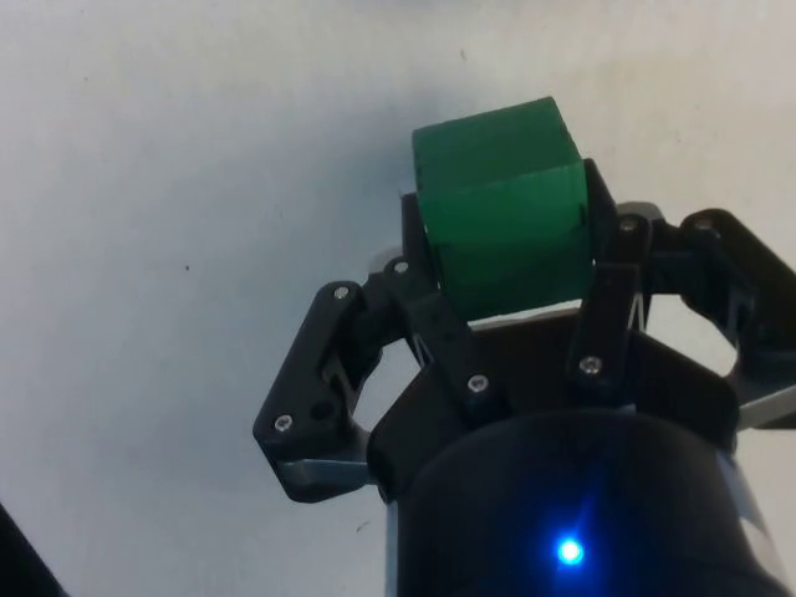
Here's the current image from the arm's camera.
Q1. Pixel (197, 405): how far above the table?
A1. approximately 0.000m

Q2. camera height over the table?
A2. approximately 0.319m

